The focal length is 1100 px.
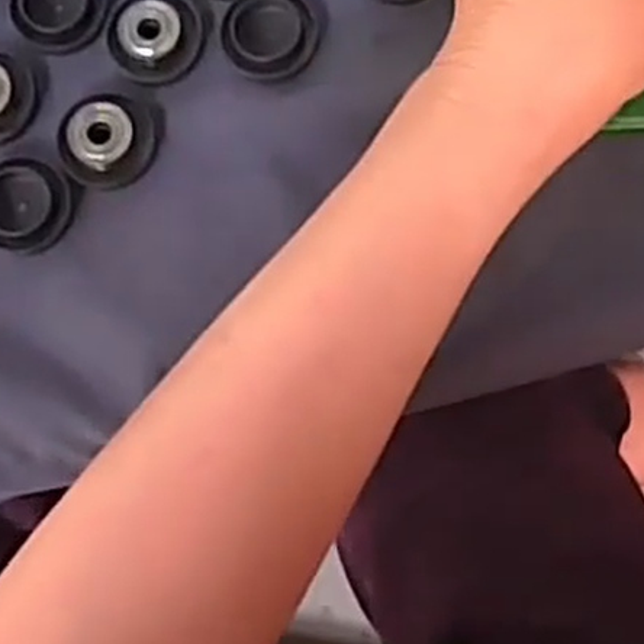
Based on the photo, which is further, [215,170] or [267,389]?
[215,170]

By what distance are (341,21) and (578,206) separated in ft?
0.342

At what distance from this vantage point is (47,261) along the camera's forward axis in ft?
1.255

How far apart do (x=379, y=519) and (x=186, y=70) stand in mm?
185

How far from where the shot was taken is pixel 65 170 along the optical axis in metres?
0.384

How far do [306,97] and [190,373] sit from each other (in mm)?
133

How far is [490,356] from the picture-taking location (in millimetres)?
380

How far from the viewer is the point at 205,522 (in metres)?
0.267

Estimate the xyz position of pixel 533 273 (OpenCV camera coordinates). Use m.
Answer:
(0.072, -0.017, 0.371)

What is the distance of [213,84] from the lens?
387mm

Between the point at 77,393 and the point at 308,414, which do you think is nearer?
the point at 308,414

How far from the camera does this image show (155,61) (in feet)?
1.275

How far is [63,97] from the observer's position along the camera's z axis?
1.286ft

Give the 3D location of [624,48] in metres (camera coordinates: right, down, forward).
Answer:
(0.078, -0.071, 0.282)

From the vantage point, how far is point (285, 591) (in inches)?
11.37

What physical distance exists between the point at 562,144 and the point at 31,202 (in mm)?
188

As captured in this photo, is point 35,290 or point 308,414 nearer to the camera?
point 308,414

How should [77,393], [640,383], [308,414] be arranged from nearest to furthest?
1. [308,414]
2. [77,393]
3. [640,383]

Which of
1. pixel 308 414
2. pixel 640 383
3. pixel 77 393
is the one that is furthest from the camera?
pixel 640 383

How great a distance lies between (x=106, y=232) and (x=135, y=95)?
4.8 cm

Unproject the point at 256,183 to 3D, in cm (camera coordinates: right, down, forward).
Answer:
(-2.2, -4.7, 38.2)

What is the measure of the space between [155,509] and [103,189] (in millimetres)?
153

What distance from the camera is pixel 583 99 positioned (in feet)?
0.928
